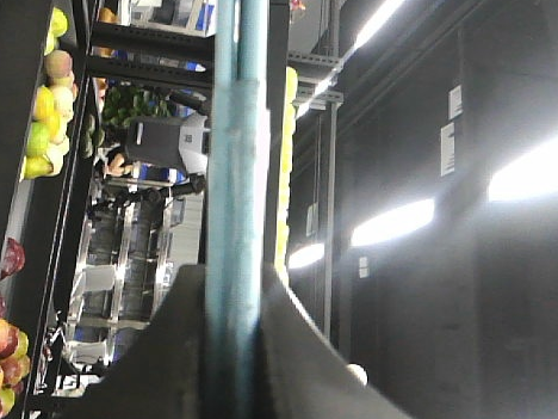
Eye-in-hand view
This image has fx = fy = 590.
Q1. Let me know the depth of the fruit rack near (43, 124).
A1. 131.0 cm

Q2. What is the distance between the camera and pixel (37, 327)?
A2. 156.1 cm

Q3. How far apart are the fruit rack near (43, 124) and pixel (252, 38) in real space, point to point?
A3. 133.6 cm

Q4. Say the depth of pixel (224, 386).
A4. 9.3 cm

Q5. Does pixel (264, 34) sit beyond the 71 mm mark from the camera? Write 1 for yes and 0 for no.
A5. 1

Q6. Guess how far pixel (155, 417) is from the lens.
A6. 6.9 cm

